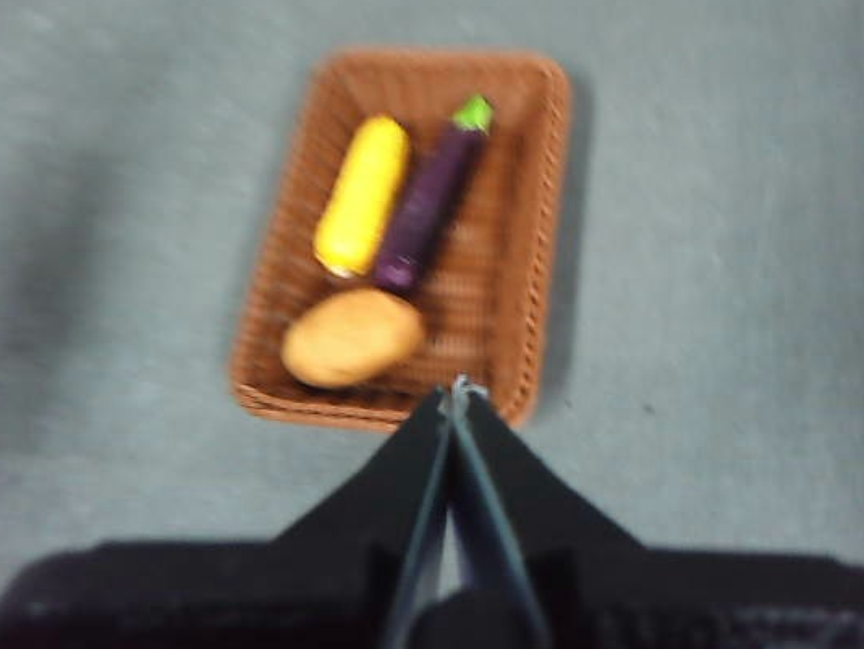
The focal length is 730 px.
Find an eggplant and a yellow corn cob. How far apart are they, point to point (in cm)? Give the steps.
Eggplant: pixel (427, 201), depth ~ 52.3 cm
Yellow corn cob: pixel (353, 224), depth ~ 51.5 cm
Difference across the image ~ 5.5 cm
Depth difference = 52.3 - 51.5 = 0.8 cm
Distance = sqrt(difference across the image**2 + depth difference**2) = sqrt(5.5**2 + 0.8**2) = 5.6 cm
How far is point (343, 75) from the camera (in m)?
0.57
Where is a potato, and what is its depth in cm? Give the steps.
Pixel: (356, 334)
Opposite edges: (288, 368), (411, 307)
Apparent size = sqrt((411 - 288)**2 + (368 - 307)**2) = 137 px
Actual size ~ 8.7 cm
Depth = focal length * actual size / apparent size = 730 * 8.7 / 137 = 46.4 cm
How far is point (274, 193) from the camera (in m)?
0.59
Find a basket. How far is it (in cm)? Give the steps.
Pixel: (482, 296)
Opposite edges: (271, 221), (552, 253)
Apparent size = sqrt((552 - 271)**2 + (253 - 221)**2) = 283 px
Actual size ~ 19.9 cm
Depth = focal length * actual size / apparent size = 730 * 19.9 / 283 = 51.3 cm
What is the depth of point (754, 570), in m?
0.06
